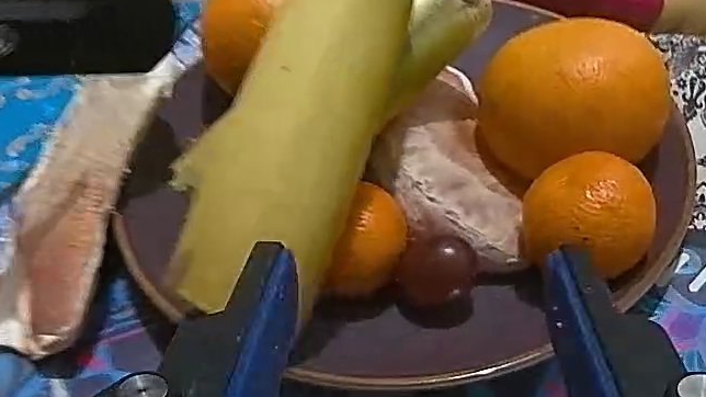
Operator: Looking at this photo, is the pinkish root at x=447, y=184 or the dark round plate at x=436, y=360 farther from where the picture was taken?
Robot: the pinkish root
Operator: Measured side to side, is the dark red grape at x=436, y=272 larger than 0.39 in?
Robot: yes
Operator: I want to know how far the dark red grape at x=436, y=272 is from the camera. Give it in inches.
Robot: about 6.9 in
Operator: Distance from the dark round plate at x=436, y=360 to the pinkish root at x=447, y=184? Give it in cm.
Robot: about 5.5 cm
